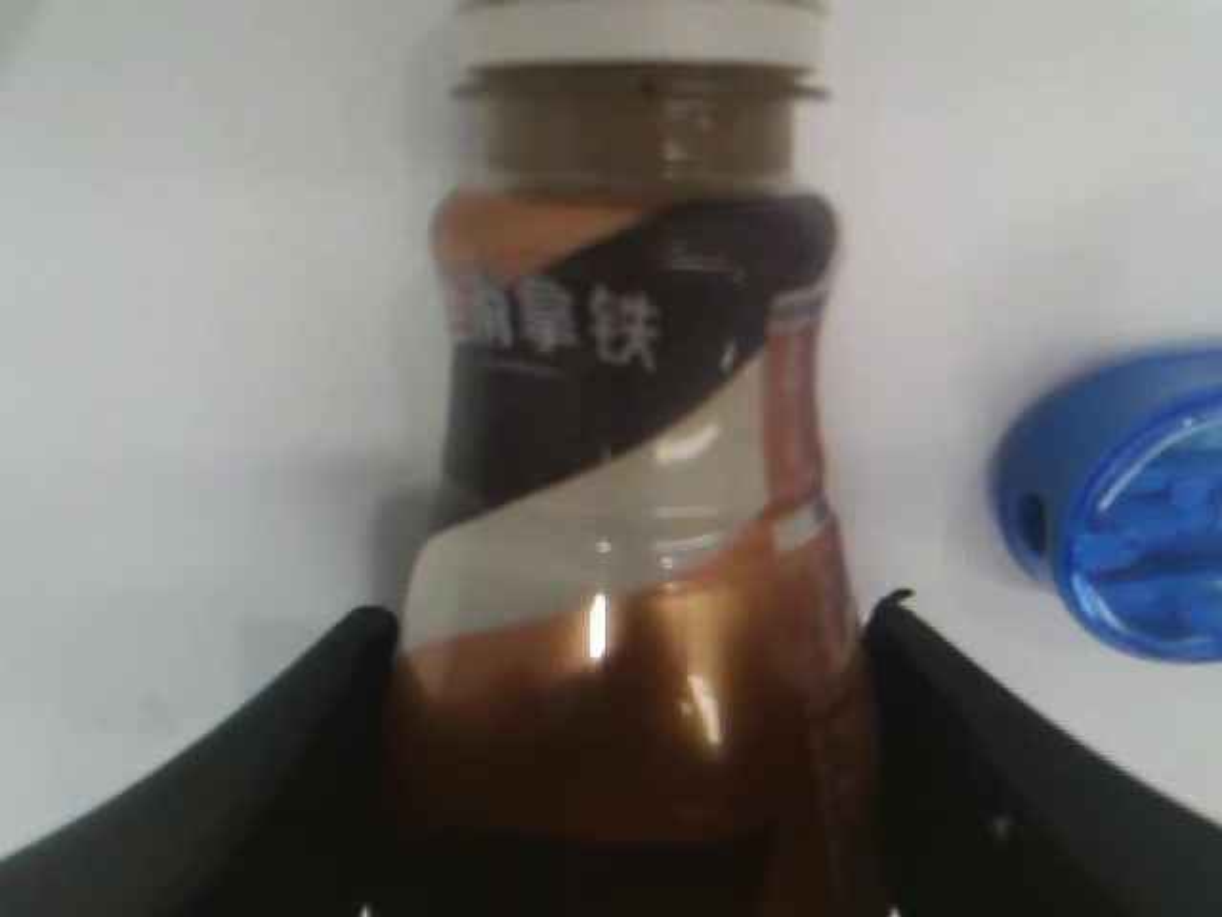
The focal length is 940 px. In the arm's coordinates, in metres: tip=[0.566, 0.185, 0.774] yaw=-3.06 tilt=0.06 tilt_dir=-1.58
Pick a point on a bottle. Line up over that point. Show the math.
Bottle: at (634, 715)
Spot straight below the gripper: (628, 626)
Offset right in the picture ≈ 0.000 m
Offset up in the picture ≈ 0.021 m (measured parallel to the ground, though from here the point appears below the landing spot)
Picture right, in the arm's axes = (cos(yaw), sin(yaw)) = (cos(-3.06), sin(-3.06)) = (-0.997, -0.082)
Picture up, in the arm's axes = (-sin(yaw), cos(yaw)) = (0.082, -0.997)
Move = offset right * picture right + offset up * picture up = 0.000 * (-0.997, -0.082) + 0.021 * (0.082, -0.997) = (0.002, -0.021) m
Goal = tip + move = (0.566, 0.185) + (0.002, -0.021) = (0.568, 0.164) m
Distance to move = sqrt(0.002^2 + (-0.021)^2) = 0.021 m
Already lined up (within 0.02 m)? 0.021 >= 0.02, so no
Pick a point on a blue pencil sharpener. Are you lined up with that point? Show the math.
Blue pencil sharpener: at (1110, 469)
Spot straight below the gripper: (628, 626)
Offset right in the picture ≈ 0.055 m
Offset up in the picture ≈ 0.030 m
Picture right, in the arm's axes = (cos(yaw), sin(yaw)) = (cos(-3.06), sin(-3.06)) = (-0.997, -0.082)
Picture up, in the arm's axes = (-sin(yaw), cos(yaw)) = (0.082, -0.997)
Move = offset right * picture right + offset up * picture up = 0.055 * (-0.997, -0.082) + 0.030 * (0.082, -0.997) = (-0.052, -0.034) m
Goal = tip + move = (0.566, 0.185) + (-0.052, -0.034) = (0.514, 0.151) m
Distance to move = sqrt((-0.052)^2 + (-0.034)^2) = 0.062 m
Lined up (within 0.02 m)? 0.062 >= 0.02, so no
